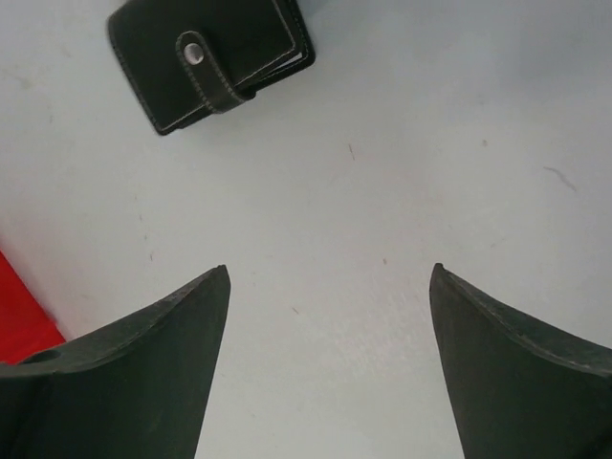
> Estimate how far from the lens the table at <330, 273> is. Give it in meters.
0.257 meters, roughly.
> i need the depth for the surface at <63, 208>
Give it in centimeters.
Around 33.6 centimeters.
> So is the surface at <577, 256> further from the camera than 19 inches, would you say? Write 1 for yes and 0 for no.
0
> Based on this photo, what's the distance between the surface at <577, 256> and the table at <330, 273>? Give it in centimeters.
They're about 13.5 centimeters apart.
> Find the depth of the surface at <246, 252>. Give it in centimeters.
Roughly 27.8 centimeters from the viewpoint.
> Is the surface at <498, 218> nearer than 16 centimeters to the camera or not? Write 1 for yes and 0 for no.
0
